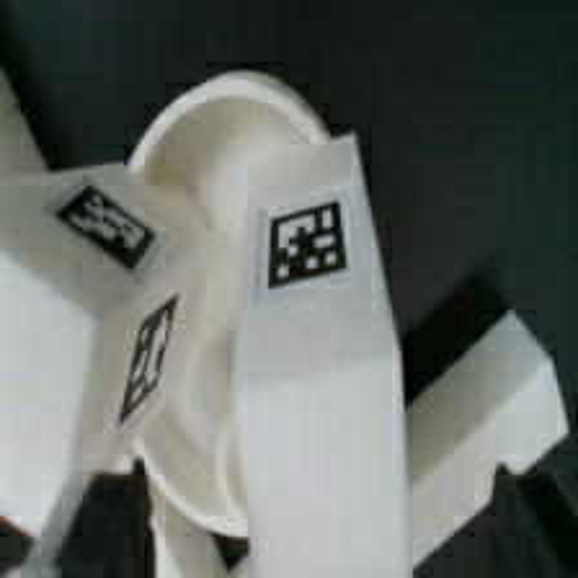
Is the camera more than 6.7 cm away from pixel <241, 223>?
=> Yes
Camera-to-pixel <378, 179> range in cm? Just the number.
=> 17.0
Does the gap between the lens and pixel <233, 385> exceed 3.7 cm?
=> Yes
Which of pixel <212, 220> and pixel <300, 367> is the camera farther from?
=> pixel <212, 220>
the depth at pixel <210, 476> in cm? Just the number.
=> 17.2
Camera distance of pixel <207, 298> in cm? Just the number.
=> 16.7
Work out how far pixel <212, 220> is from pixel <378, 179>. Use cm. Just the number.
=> 6.9
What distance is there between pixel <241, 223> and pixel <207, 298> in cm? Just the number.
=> 2.3
